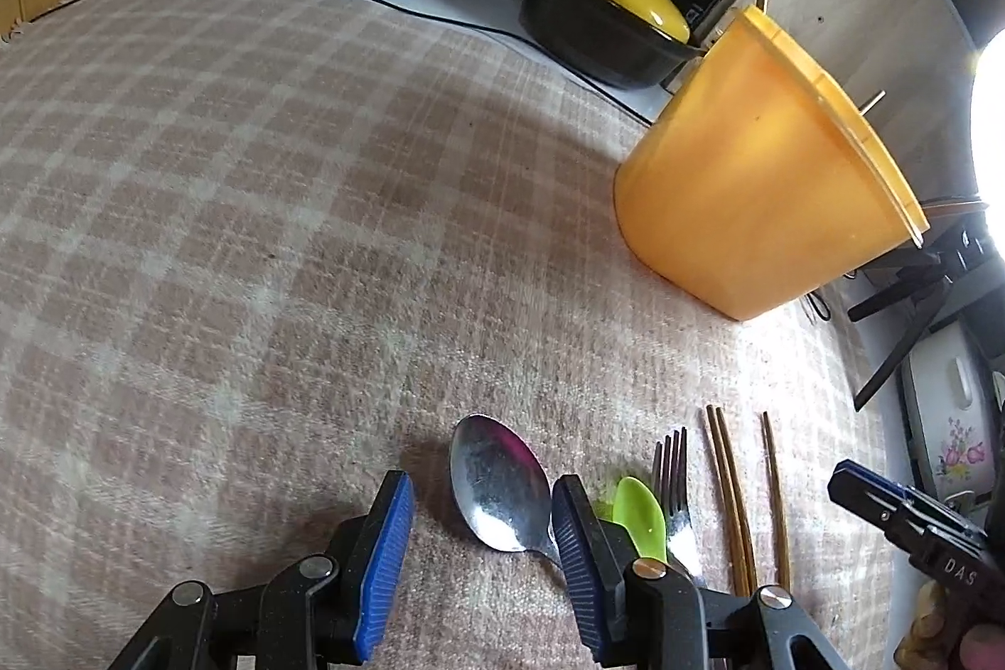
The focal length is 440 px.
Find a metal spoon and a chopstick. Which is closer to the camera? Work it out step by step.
Metal spoon: at (499, 482), depth: about 13.4 cm
Chopstick: at (767, 430), depth: about 21.7 cm
Compare the depths: 13.4 < 21.7
Closer: metal spoon
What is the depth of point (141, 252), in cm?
12.2
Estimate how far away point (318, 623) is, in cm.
6.4
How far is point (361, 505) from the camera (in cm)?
12.7
